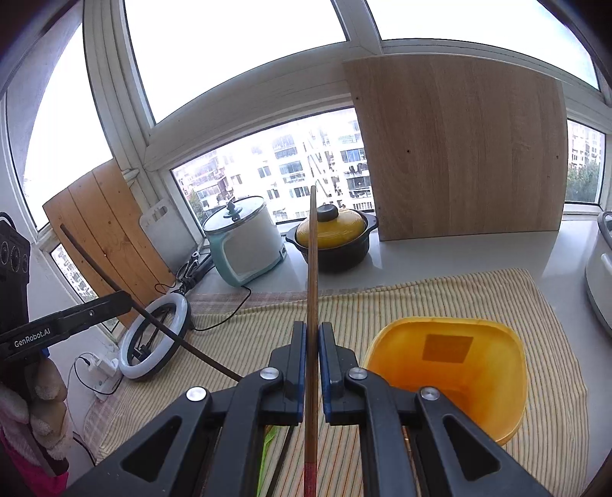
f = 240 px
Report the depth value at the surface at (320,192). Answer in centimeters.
61.6
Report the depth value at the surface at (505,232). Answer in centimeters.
42.3
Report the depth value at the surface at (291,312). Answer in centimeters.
43.4
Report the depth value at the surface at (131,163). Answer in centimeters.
53.9
